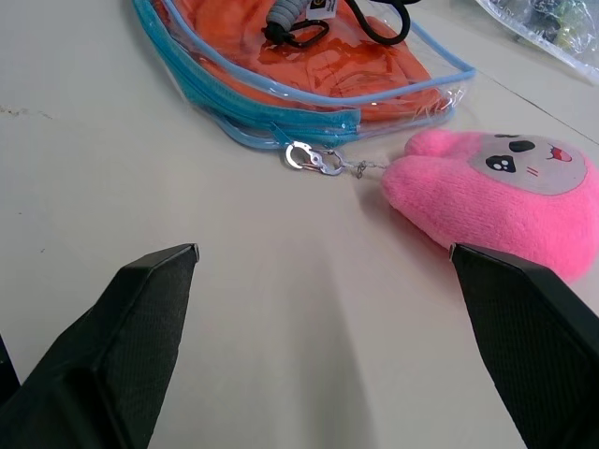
**Give the depth of pixel (546,50) relative to the camera.**
431mm

**I'd like to know the distance between pixel (150,290) and pixel (372,229).**
133mm

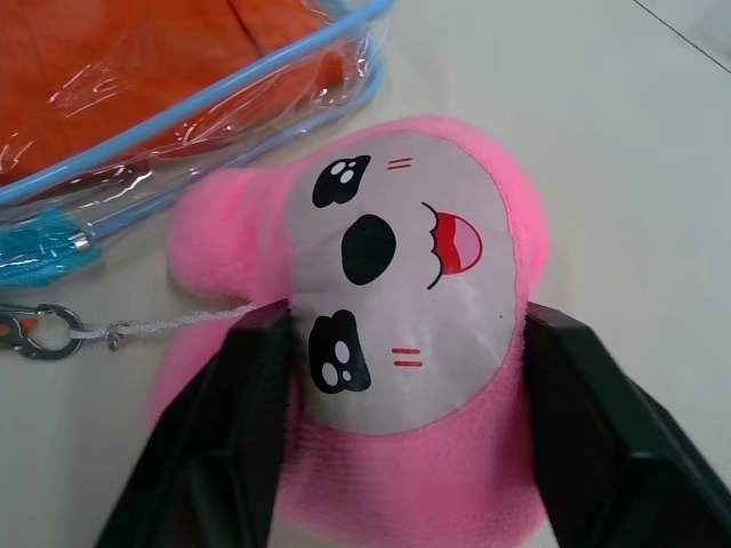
**Give the depth of pixel (154,282) relative to the camera.**
137mm

**I'd like to know the distance between pixel (442,492) and pixel (343,285).**
41mm

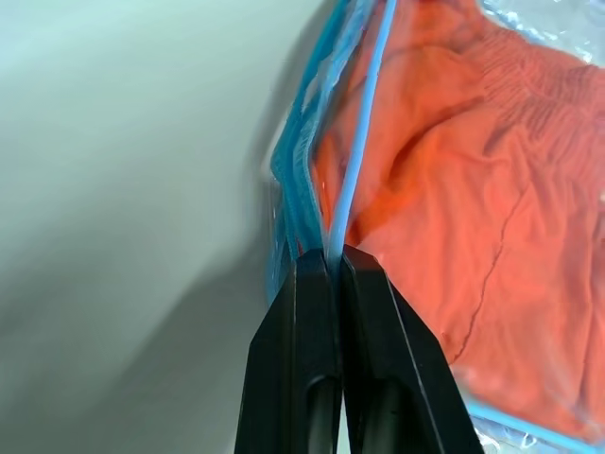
**Give the depth of pixel (462,64) relative to the camera.**
171mm

**I'd like to know the distance between pixel (284,301) and pixel (314,300).**
6mm

